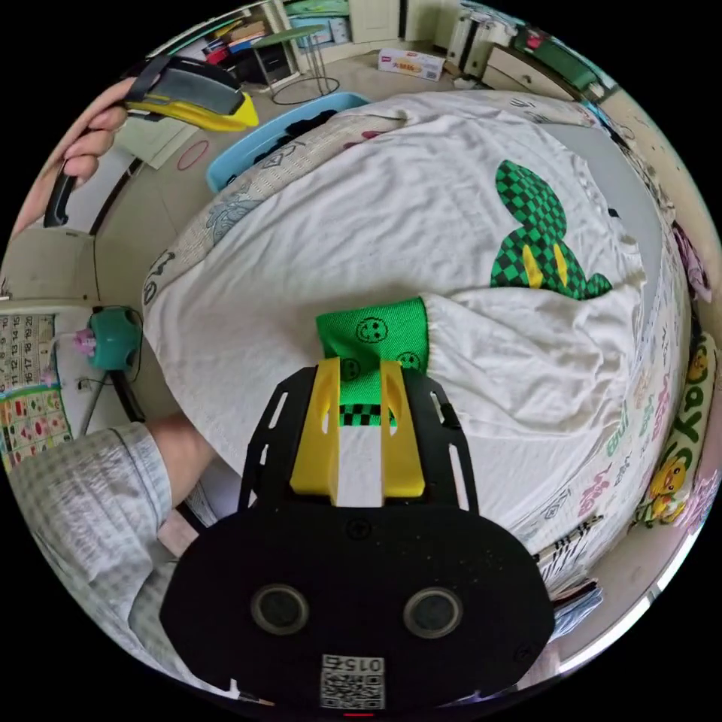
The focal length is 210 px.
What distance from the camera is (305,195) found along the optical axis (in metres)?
0.221

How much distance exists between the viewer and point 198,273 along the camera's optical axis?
0.777 feet

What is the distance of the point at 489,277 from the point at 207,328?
0.380 m

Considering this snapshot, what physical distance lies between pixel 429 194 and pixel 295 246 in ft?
0.619

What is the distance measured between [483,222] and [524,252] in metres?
0.071

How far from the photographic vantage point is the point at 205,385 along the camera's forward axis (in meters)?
0.249

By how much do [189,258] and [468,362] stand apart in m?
0.425

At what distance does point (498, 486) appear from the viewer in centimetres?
26.8

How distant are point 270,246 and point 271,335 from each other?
116 millimetres

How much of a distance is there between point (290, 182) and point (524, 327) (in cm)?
37.7

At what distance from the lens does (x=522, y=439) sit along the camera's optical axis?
0.805 feet

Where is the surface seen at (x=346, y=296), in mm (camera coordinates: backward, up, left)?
(-237, 82, 22)

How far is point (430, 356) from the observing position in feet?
0.710

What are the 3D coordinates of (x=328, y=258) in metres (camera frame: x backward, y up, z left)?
(-0.232, 0.130, 0.044)

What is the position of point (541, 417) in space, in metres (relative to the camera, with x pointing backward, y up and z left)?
(-0.245, -0.076, -0.264)

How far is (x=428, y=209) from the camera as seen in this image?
0.720 feet

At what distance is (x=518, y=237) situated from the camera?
8.49 inches

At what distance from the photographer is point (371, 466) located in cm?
26.0
